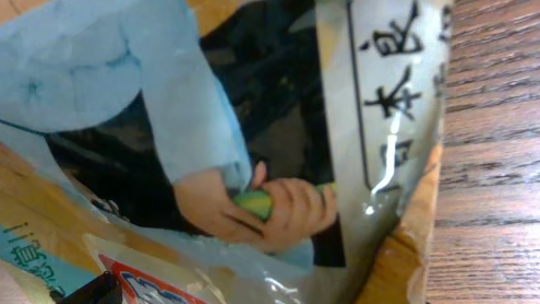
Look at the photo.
Operator: So which is further, the spot at column 31, row 244 or the spot at column 490, row 208?
Robot: spot at column 31, row 244
Operator: Tell me how far into the scene the spot at column 252, row 225 sits, measured from the camera. Measure in centimeters. Number only.
Robot: 7.1
Operator: Please tell me the depth of the spot at column 273, row 109 as seen from the camera. Measure in centimeters. Number only.
Robot: 6.6
Operator: How far apart, point to point, are the spot at column 48, row 67 and the spot at column 490, row 208? Measure in centimeters. Number only.
Robot: 10.1
